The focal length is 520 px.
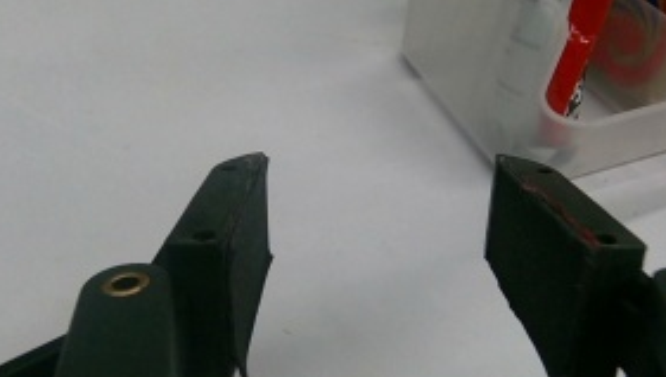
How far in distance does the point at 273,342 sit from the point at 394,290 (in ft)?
0.173

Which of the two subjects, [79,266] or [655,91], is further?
[655,91]

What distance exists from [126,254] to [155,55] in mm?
131

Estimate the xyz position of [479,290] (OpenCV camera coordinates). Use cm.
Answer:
(6.0, 4.2, 21.4)

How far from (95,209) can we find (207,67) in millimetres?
108

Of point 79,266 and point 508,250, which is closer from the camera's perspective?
point 508,250

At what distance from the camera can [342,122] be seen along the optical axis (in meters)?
0.269

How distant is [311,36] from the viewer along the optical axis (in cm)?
31.8

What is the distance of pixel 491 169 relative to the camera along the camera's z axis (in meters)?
0.263

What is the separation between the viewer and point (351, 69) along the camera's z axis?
30.1cm

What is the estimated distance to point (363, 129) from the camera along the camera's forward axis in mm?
268

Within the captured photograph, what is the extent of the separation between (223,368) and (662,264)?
23.2 centimetres

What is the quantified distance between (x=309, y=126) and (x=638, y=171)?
180mm

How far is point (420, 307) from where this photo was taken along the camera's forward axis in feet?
0.672

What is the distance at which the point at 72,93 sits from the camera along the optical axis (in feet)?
0.831

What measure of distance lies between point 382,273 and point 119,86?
0.165 meters

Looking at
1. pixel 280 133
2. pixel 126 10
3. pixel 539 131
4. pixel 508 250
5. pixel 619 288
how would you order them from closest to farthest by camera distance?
pixel 619 288
pixel 508 250
pixel 539 131
pixel 280 133
pixel 126 10

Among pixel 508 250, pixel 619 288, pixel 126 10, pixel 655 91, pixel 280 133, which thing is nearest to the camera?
pixel 619 288

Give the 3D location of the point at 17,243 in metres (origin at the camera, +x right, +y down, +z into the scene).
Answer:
(-0.121, 0.021, 0.196)

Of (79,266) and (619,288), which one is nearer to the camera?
(619,288)

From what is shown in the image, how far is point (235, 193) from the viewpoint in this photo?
8.6cm

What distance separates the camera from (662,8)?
263mm

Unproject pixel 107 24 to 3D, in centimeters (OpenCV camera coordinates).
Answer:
(-13.1, -9.6, 29.5)
